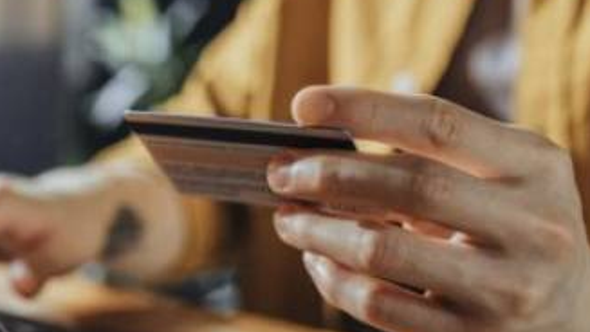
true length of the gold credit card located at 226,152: 8.8 cm
